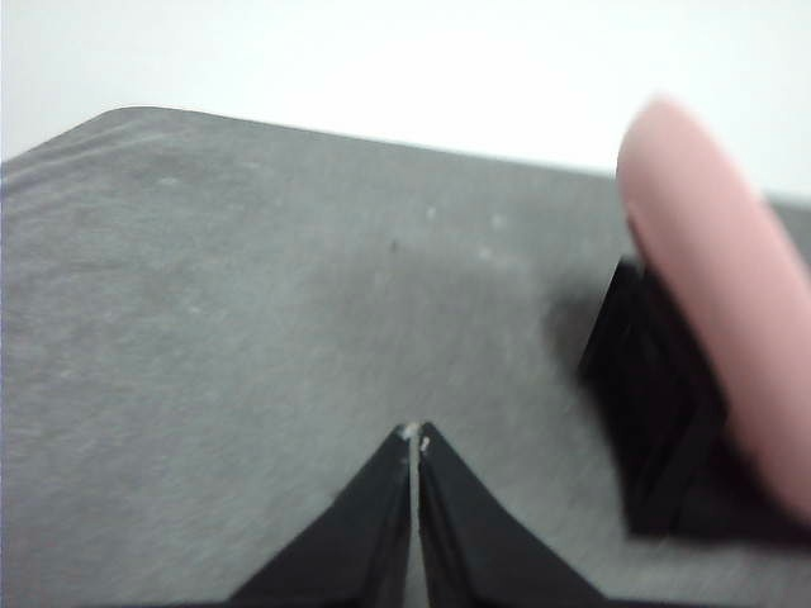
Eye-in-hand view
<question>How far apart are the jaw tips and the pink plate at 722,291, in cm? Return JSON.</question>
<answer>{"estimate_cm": 12.9}</answer>
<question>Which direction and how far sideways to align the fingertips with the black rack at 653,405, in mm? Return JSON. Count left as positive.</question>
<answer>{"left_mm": -109}</answer>
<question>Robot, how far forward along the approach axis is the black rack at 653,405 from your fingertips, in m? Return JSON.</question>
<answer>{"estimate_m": 0.129}</answer>
